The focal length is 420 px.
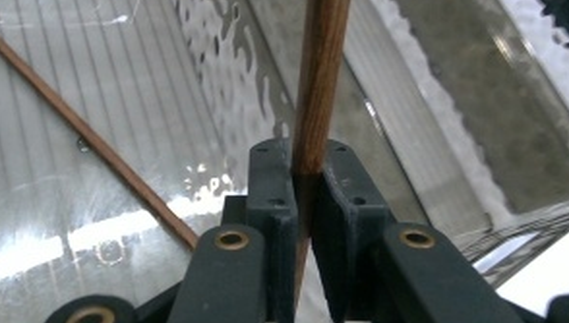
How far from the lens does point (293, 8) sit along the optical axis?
8.97 inches

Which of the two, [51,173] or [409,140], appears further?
[409,140]

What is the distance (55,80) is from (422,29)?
27.8cm

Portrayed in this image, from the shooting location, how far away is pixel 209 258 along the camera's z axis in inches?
2.63

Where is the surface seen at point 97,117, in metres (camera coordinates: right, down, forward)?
(-0.098, -0.023, 0.214)

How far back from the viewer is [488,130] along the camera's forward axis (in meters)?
0.32

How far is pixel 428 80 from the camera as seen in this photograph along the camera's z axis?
349 millimetres

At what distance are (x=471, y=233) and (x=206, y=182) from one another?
0.20m

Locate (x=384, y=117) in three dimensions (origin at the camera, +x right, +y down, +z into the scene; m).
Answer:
(0.075, -0.034, 0.321)

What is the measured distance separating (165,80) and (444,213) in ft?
0.70

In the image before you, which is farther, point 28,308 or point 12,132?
point 12,132

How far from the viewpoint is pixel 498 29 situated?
0.33 metres

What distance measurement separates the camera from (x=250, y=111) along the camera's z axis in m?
0.21

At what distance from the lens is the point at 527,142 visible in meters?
0.29

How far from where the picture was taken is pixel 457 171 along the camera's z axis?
335mm

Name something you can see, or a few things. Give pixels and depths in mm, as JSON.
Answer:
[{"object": "chopstick", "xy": [326, 47], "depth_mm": 75}]

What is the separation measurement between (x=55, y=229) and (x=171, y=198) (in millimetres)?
56

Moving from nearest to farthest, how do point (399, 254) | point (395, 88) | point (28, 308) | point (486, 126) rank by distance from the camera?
point (399, 254)
point (28, 308)
point (486, 126)
point (395, 88)
